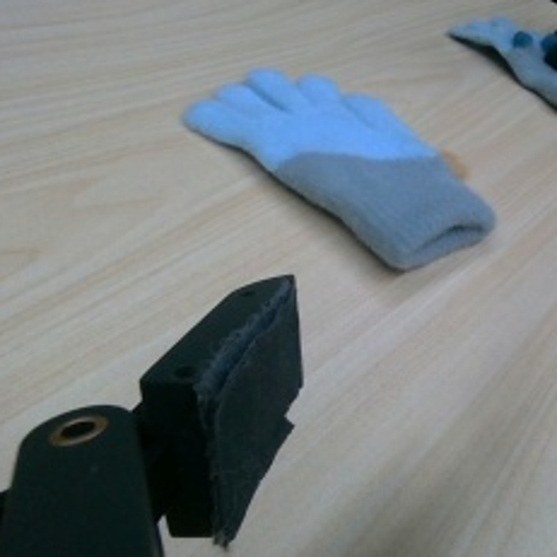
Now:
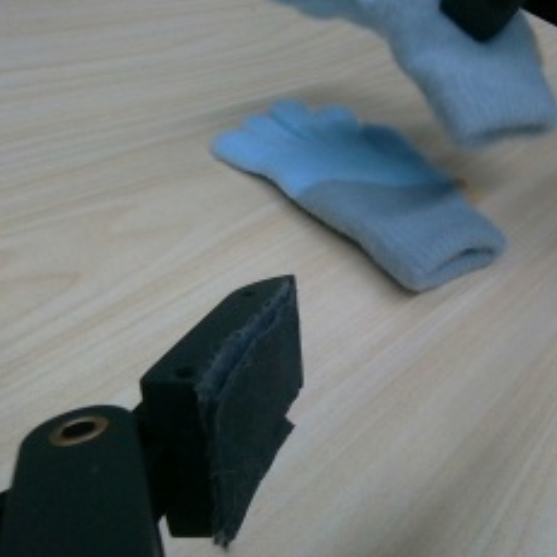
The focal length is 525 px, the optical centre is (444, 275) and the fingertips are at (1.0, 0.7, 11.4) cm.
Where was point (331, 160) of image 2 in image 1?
[312, 132]
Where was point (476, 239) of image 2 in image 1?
[464, 216]
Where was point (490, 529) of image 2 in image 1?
[479, 518]
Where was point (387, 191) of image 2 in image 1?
[371, 165]
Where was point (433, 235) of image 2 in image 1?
[419, 211]
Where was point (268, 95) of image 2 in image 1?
[245, 63]
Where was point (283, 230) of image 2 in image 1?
[260, 205]
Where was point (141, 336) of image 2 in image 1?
[105, 316]
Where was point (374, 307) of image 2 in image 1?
[357, 286]
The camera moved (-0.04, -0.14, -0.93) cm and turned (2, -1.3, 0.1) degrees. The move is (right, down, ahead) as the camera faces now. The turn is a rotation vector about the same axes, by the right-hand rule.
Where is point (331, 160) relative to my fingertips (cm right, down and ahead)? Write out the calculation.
In image 1: (312, 132)
Lens distortion: small
With the camera's turn undone = (312, 132) rotated by (-2, 1.3, -0.1) degrees = (325, 152)
Shift in y = 152 − 160 = -8 px, too small to triangulate
Depth ≈ 23.3 cm
Right of the camera = (x − centre x) × depth ÷ focal length = (331 − 444) × 23.3 ÷ 525 = -5.0 cm
Down from the camera = (y − centre y) × depth ÷ focal length = (160 − 275) × 23.3 ÷ 525 = -5.1 cm
Offset = (right, down, depth) − fingertips = (-5.0, -5.1, 23.3) − (1.0, 0.7, 11.4) = (-6.0, -5.8, 11.9) cm
Between the fingers? no
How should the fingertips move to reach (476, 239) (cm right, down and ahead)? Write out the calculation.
In image 1: (464, 216)
Lens distortion: small
With the camera's turn undone = (464, 216) rotated by (-2, 1.3, -0.1) degrees = (476, 234)
Shift in y = 234 − 239 = -5 px, too small to triangulate
Depth ≈ 20.9 cm
Right of the camera = (x − centre x) × depth ÷ focal length = (476 − 444) × 20.9 ÷ 525 = 1.3 cm
Down from the camera = (y − centre y) × depth ÷ focal length = (239 − 275) × 20.9 ÷ 525 = -1.4 cm
Offset = (right, down, depth) − fingertips = (1.3, -1.4, 20.9) − (1.0, 0.7, 11.4) = (0.3, -2.1, 9.5) cm
Between the fingers? no
